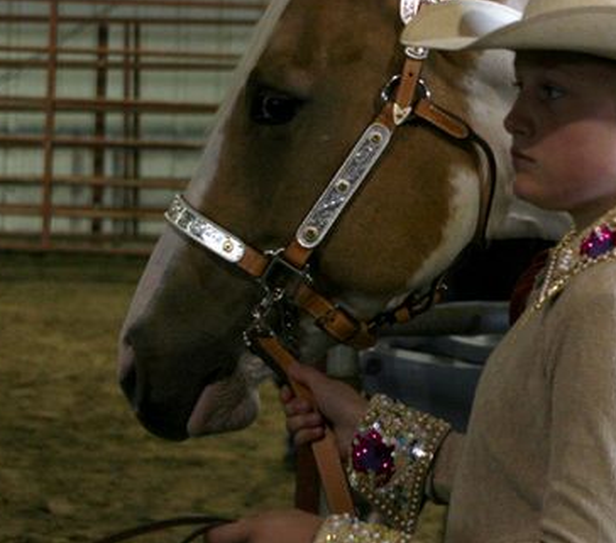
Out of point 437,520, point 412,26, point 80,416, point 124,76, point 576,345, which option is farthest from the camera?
point 124,76

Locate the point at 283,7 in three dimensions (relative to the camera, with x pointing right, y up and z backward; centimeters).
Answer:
(-3, 35, -167)

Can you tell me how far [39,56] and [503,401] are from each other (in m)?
11.7

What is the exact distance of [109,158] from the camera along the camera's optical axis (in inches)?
488

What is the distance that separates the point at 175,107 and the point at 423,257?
10.3 metres

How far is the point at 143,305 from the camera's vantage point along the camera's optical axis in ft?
5.63

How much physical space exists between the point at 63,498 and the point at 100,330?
3017mm

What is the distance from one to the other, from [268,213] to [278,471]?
3232mm

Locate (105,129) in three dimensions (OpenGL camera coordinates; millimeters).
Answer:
(-1950, 1375, -12332)

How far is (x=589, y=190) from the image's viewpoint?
42.9 inches

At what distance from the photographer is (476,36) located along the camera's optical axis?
4.62ft

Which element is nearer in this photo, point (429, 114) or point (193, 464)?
point (429, 114)

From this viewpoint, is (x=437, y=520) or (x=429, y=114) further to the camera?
(x=437, y=520)

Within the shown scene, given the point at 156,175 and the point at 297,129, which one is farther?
the point at 156,175

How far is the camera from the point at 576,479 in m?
1.01

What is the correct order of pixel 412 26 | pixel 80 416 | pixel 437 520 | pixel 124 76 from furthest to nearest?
pixel 124 76 > pixel 80 416 > pixel 437 520 > pixel 412 26

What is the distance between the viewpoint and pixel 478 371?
8.47 feet

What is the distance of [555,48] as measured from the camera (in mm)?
1108

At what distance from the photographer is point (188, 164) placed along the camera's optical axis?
479 inches

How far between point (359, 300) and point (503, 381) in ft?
1.81

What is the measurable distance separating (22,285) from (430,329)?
6.92 m

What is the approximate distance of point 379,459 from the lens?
1.42 metres

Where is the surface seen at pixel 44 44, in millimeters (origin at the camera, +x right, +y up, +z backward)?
(-2558, 2209, -12422)
